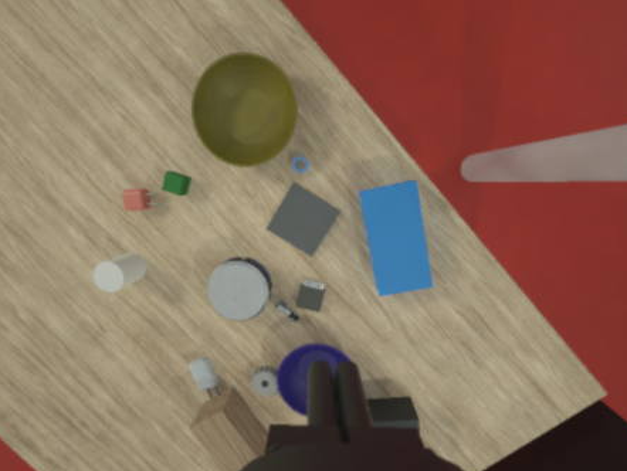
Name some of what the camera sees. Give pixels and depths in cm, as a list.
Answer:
- can (239, 288): 43.0 cm
- bowl (297, 372): 47.6 cm
- bolt (285, 311): 45.5 cm
- box (396, 237): 40.9 cm
- nut (297, 169): 42.7 cm
- tile (302, 219): 44.2 cm

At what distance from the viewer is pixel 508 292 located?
1.463 feet

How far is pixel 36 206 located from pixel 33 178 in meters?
0.04

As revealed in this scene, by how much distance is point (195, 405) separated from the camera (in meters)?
0.50

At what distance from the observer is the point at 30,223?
470 mm

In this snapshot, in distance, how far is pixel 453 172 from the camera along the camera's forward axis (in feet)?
3.77

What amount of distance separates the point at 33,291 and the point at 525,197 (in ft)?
4.40

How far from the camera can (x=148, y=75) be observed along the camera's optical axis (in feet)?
1.41

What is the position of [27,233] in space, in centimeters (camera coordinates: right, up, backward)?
(-41.9, 0.1, -47.3)

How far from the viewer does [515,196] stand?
1.15 meters

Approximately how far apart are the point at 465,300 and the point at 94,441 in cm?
63.0

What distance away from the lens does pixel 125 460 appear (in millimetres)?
525

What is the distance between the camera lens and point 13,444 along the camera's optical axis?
534 mm

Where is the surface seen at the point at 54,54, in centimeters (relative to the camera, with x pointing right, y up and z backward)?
(-33.8, 23.4, -43.2)
